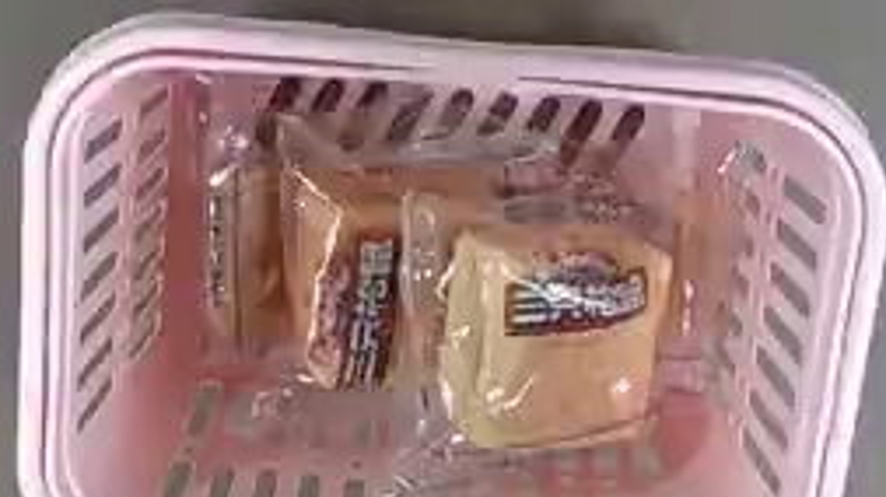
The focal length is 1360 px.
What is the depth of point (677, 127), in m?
0.571
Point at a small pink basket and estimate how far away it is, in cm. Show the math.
Pixel: (92, 320)
Opposite edges: (22, 296), (863, 367)
Apparent size = sqrt((863 - 22)^2 + (367 - 296)^2) = 844 px
Real size ≈ 27.0 cm
Distance from the camera = focal length * real size / apparent size = 1360 * 27.0 / 844 = 43.5 cm
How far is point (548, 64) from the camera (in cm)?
42.0
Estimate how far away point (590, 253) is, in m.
0.477
